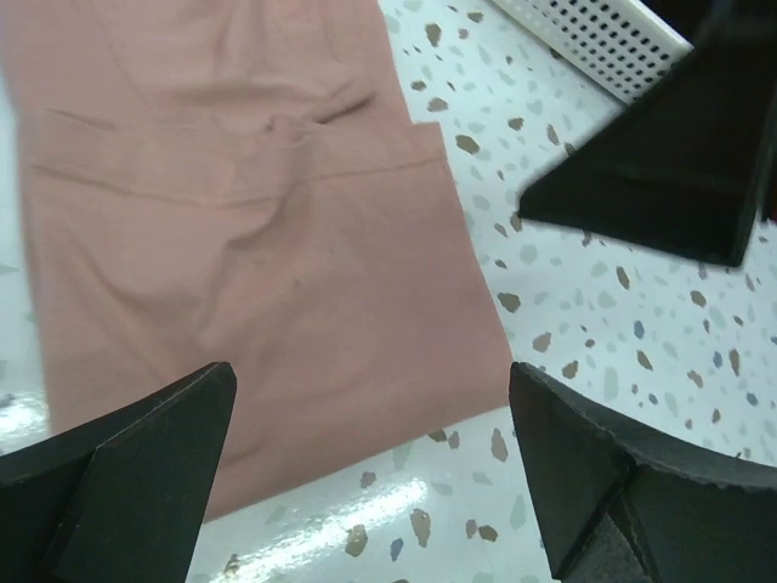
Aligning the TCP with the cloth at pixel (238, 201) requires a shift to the left.
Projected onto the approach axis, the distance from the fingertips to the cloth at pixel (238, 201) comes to 15 cm.
